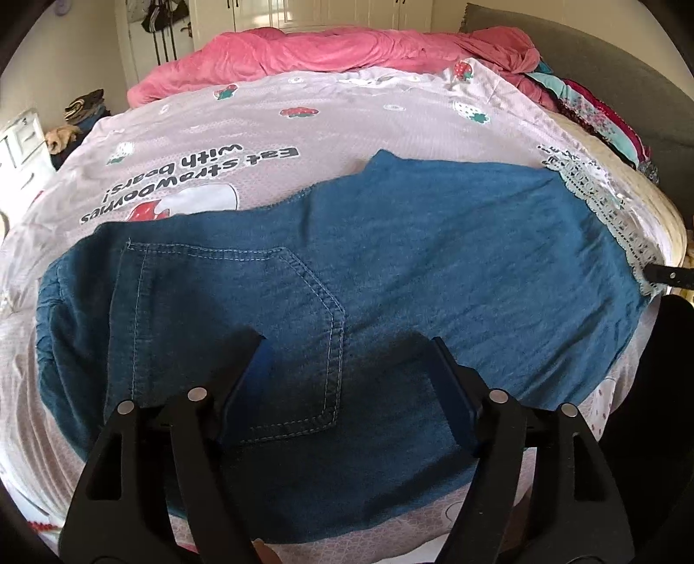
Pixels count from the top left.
estimated depth of the surface at column 242, row 299 (m) = 0.127
the pants @ column 391, row 269 distance from lens (m) = 0.145
distance from camera to the bedspread @ column 260, row 130 (m) = 0.287
point-to-point distance the bedspread @ column 260, row 130–the surface at column 416, row 436 (m) = 0.343
